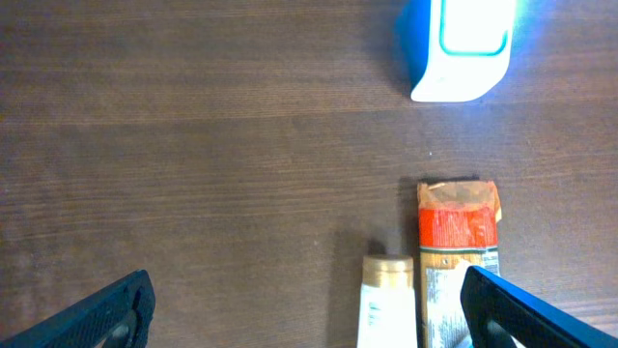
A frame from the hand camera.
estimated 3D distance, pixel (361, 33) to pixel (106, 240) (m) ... 0.355
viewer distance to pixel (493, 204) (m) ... 0.345
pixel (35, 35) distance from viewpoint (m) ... 0.322
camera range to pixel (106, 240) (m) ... 0.304
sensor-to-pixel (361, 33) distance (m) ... 0.371
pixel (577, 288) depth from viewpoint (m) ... 0.362
